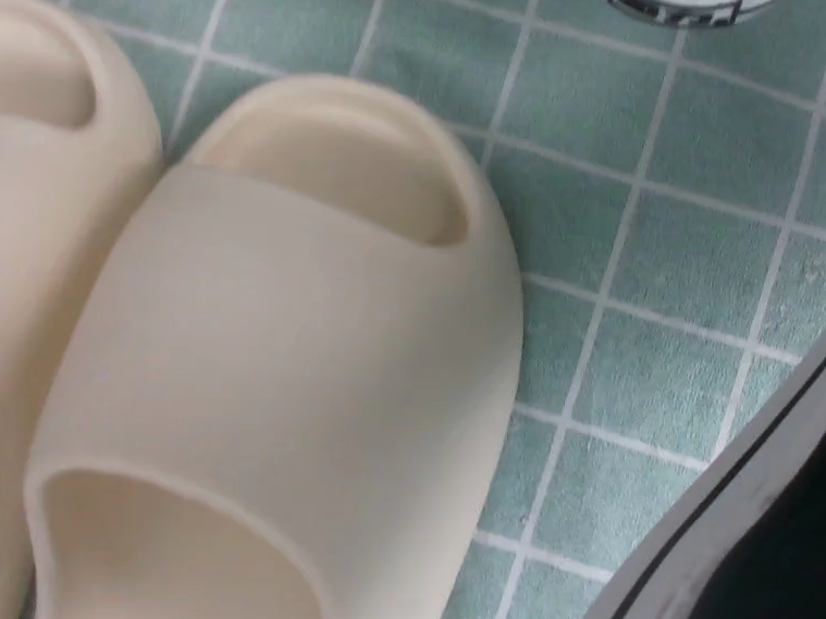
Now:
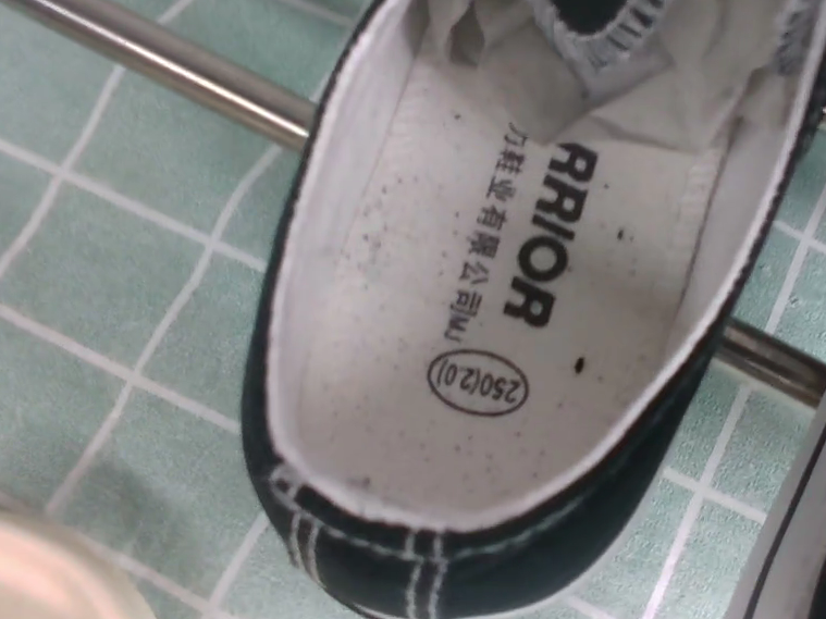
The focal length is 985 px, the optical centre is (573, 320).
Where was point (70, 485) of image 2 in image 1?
[357, 67]
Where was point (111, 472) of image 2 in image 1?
[384, 53]
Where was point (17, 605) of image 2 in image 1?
[357, 138]
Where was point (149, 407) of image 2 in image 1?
[399, 1]
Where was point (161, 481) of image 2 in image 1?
[423, 55]
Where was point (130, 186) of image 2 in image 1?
out of view
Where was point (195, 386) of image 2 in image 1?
out of view
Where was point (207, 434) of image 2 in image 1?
[447, 17]
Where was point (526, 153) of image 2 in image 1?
out of view
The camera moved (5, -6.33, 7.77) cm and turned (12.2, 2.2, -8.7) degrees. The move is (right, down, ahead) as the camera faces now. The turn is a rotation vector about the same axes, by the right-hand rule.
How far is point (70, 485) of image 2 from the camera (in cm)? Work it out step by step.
In image 1: (357, 67)
Lens distortion: small
With the camera's turn undone = (357, 67) rotated by (-12.2, -2.2, 8.7) degrees = (349, 249)
Parallax in x = 349 - 70 = 279 px
Pixels from centre = 349 - 573 = -224 px
Depth = (focal length × move right - pixels from centre × move ahead) / parallax = (985 × 5 - (-224) × 7.77) / 279 = (4925 - (-1740.48)) / 279 = 6665.48 / 279 = 23.9 cm
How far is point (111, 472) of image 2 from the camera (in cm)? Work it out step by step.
In image 1: (384, 53)
Lens distortion: small
With the camera's turn undone = (384, 53) rotated by (-12.2, -2.2, 8.7) degrees = (378, 240)
Parallax in x = 378 - 111 = 267 px
Pixels from centre = 378 - 573 = -195 px
Depth = (focal length × move right - pixels from centre × move ahead) / parallax = (985 × 5 - (-195) × 7.77) / 267 = (4925 - (-1515.15)) / 267 = 6440.15 / 267 = 24.1 cm
